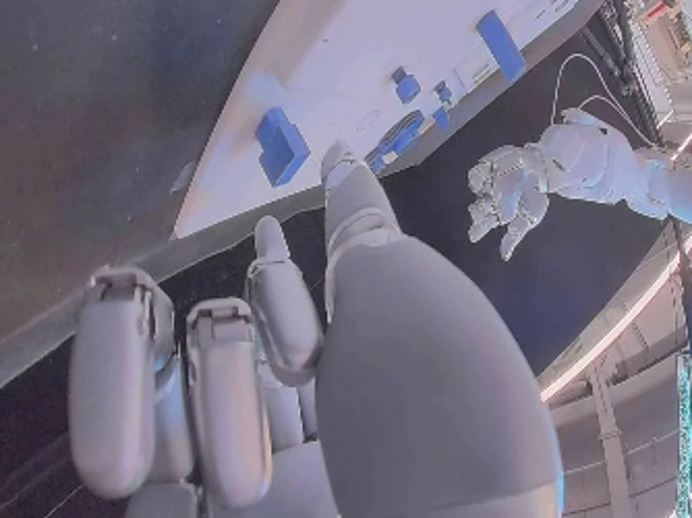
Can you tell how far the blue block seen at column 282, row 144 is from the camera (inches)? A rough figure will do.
5 in.

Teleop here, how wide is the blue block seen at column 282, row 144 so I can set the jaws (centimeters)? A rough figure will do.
2 cm.

